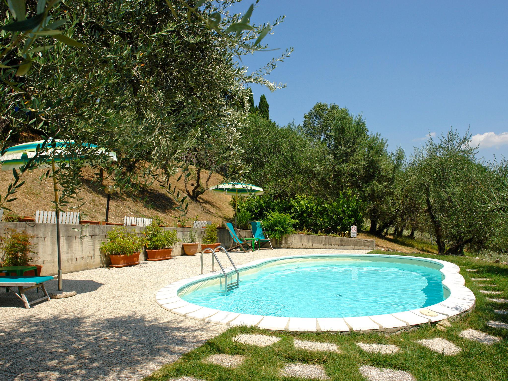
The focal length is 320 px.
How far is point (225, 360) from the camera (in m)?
2.869
